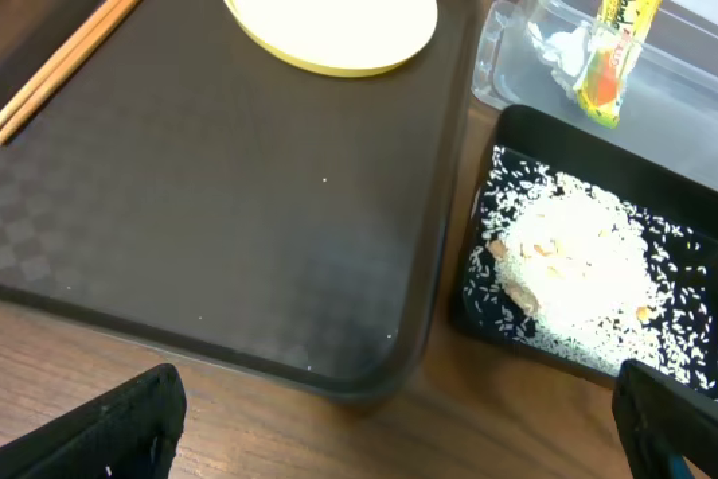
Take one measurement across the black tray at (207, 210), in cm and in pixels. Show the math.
True span ≈ 28.1 cm
Edge pixels: (17, 136), (447, 206)
Span in the image = sqrt((447 - 17)^2 + (206 - 136)^2) = 436 px
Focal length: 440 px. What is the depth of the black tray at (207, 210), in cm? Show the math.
Depth = focal length * true span / span in the image = 440 * 28.1 / 436 = 28.4 cm
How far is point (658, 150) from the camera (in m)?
0.416
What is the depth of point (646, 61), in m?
0.437
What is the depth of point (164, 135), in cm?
29.1
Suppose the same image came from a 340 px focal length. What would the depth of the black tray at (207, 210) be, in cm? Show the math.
Depth = focal length * true span / span in the image = 340 * 28.1 / 436 = 21.9 cm
